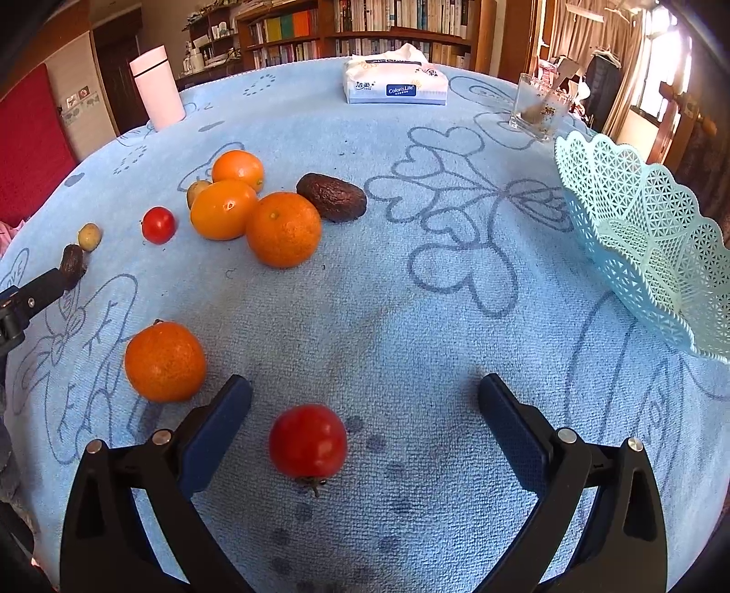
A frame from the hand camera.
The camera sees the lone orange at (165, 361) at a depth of 3.4 in.
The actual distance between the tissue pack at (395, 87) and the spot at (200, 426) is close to 14.1 in.
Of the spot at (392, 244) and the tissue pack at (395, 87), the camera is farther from the tissue pack at (395, 87).
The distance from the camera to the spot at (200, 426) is 2.7 in.
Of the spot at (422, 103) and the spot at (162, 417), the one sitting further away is the spot at (422, 103).
